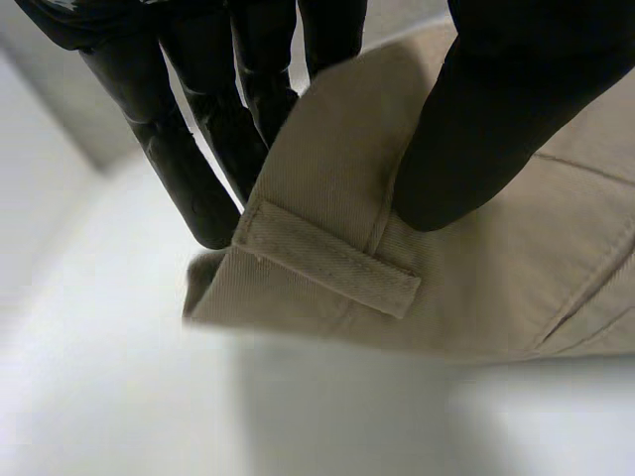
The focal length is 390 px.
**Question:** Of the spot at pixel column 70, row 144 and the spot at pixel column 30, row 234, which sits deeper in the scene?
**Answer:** The spot at pixel column 70, row 144

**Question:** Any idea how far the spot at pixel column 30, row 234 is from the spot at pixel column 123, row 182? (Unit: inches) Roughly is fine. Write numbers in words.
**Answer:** Six inches

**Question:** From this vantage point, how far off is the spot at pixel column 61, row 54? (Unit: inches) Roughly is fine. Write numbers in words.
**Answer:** Twenty-three inches

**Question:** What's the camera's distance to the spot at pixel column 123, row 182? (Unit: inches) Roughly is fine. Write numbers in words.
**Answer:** Twenty-three inches

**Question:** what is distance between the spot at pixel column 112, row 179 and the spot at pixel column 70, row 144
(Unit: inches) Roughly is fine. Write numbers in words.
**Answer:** Four inches

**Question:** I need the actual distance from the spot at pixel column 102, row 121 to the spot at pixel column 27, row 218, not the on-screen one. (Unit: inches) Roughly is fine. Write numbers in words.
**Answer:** Ten inches

